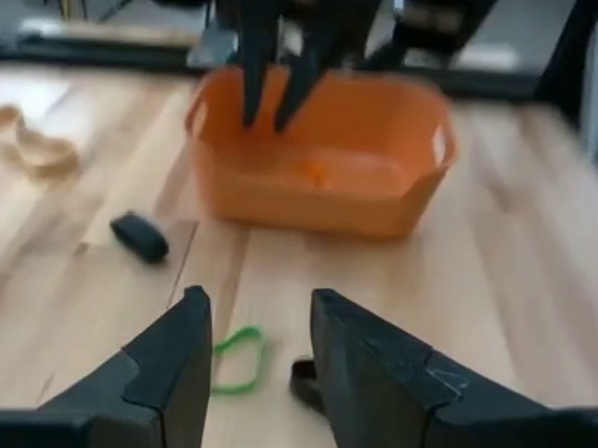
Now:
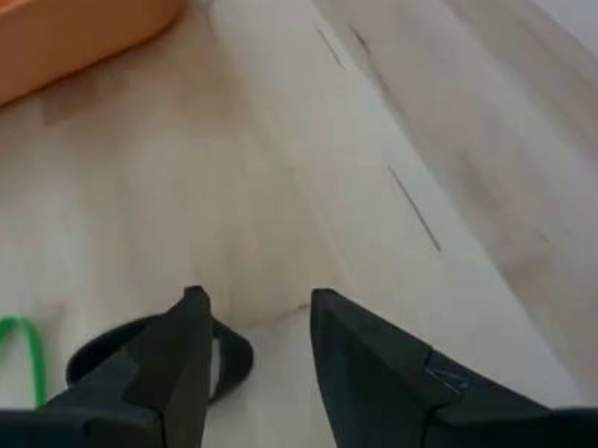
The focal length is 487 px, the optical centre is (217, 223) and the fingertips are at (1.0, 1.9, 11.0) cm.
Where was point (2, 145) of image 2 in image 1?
[275, 246]
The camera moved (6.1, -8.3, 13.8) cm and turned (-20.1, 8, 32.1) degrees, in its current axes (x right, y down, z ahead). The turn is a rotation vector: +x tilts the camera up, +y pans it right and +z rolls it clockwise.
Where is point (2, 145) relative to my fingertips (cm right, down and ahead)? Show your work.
Match in image 1: (275, 246)
Lens distortion: small
Corrected for the turn = (275, 246) rotated by (20.1, -8, -32.1) degrees = (166, 62)
Disparity in x = 166 - 2 = 164 px
Pixels from centre = 166 - 217 = -51 px
Depth = (focal length × move right - pixels from centre × move ahead) / disparity = (487 × 6.1 - (-51) × 13.8) / 164 = (2970.7 - (-703.8)) / 164 = 3674.5 / 164 = 22.4 cm
Right of the camera = (x - centre x) × depth / focal length = (2 - 217) × 22.4 / 487 = -9.9 cm
Down from the camera = (y - centre y) × depth / focal length = (145 - 223) × 22.4 / 487 = -3.6 cm
Offset = (right, down, depth) - fingertips = (-9.9, -3.6, 22.4) - (1.0, 1.9, 11.0) = (-10.9, -5.5, 11.4) cm
Between the fingers? no
